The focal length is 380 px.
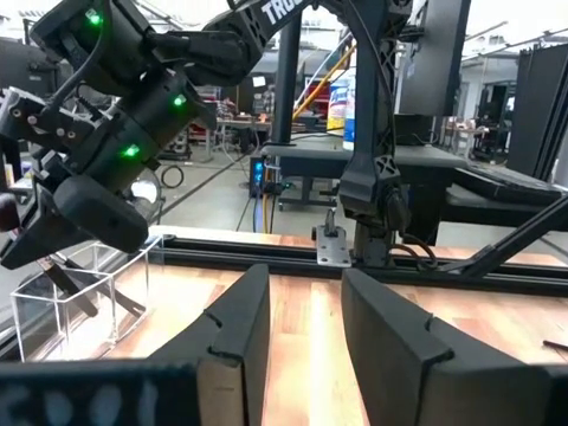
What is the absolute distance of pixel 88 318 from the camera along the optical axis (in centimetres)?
37.4

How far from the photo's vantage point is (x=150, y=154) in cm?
32.9

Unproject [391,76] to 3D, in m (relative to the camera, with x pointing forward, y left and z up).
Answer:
(0.502, -0.139, 0.178)

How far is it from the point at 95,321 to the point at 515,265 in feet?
1.95

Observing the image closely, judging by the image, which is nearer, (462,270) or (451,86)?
(462,270)

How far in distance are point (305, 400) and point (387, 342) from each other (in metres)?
0.29

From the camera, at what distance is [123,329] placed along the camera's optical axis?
1.309 feet

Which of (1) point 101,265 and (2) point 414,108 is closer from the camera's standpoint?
(1) point 101,265

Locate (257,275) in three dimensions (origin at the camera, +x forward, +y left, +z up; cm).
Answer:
(9.8, 0.7, -1.6)

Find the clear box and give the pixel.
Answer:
(83, 302)

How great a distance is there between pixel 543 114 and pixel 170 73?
3.91m

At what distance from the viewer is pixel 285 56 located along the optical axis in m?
0.88

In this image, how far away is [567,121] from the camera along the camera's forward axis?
129.60 inches

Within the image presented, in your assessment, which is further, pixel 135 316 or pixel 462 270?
pixel 462 270

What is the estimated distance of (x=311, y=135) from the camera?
1.07 m

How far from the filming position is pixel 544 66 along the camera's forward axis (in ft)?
11.07

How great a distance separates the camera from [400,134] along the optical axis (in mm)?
1055

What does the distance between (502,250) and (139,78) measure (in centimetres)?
50.3
